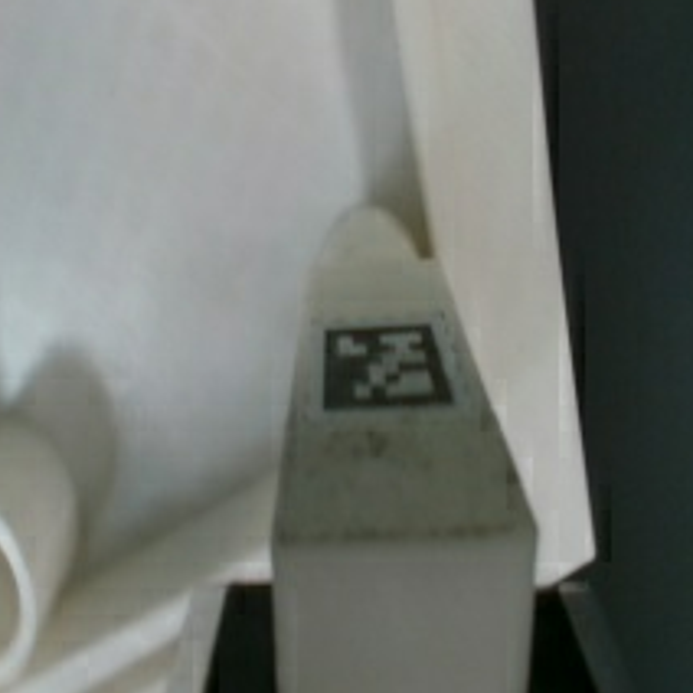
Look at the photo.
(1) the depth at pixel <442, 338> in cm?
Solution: 8.4
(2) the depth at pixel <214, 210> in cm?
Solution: 14.3
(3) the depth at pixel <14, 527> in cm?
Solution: 13.7
